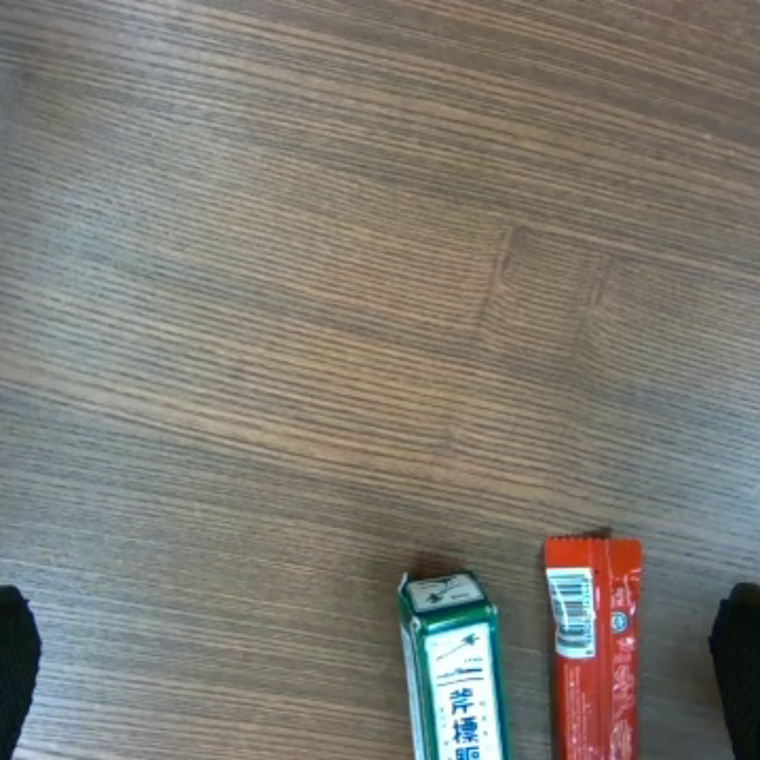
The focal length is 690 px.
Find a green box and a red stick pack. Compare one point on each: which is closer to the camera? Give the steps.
Green box: at (450, 615), depth: about 22.3 cm
Red stick pack: at (592, 562), depth: about 24.7 cm
Comparison: 22.3 < 24.7
Answer: green box
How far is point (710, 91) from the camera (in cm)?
23.9
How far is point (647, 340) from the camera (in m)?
0.247
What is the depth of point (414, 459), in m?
0.243
